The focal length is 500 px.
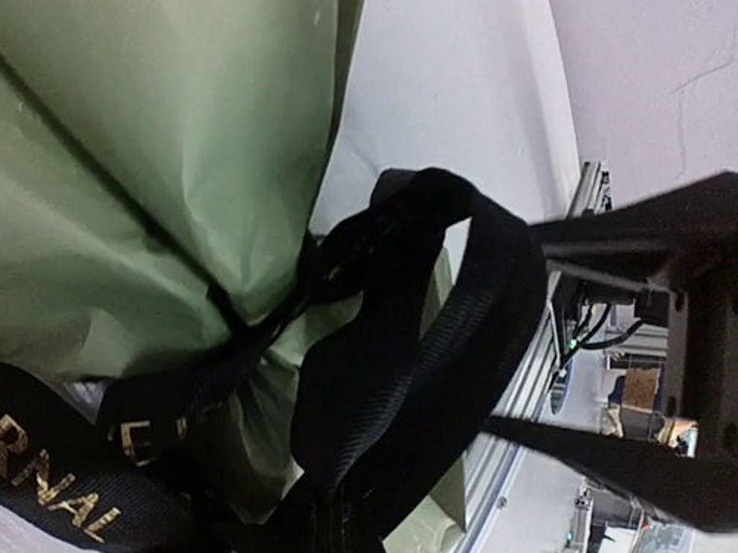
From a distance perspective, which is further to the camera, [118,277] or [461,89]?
[461,89]

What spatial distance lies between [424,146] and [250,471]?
7.83 inches

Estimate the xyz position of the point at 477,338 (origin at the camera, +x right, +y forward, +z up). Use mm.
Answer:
(22, 102, -13)

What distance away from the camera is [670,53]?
19.23 inches

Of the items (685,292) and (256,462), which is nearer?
(256,462)

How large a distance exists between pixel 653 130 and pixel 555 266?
0.53 m

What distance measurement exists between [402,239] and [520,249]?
0.100ft

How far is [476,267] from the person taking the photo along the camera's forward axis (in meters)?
0.10

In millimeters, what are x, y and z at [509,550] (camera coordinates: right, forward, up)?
(146, 447, -278)

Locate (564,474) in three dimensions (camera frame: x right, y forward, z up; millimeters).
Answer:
(268, 617, -270)

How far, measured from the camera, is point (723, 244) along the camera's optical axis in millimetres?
125

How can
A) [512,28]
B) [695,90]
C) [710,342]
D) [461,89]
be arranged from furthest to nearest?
[695,90] > [512,28] > [461,89] > [710,342]

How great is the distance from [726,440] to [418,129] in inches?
8.13

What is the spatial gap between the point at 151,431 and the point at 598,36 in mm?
627

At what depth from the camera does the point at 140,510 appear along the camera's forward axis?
0.309 ft

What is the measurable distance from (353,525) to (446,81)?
26.7cm

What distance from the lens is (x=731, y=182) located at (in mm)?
123

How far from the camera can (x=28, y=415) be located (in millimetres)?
80

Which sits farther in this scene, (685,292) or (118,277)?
(685,292)

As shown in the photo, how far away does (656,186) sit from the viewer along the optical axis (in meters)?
0.60

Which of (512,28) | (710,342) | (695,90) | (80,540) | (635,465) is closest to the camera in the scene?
(80,540)

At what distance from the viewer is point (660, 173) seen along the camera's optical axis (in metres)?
0.59

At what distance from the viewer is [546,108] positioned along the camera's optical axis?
0.47m
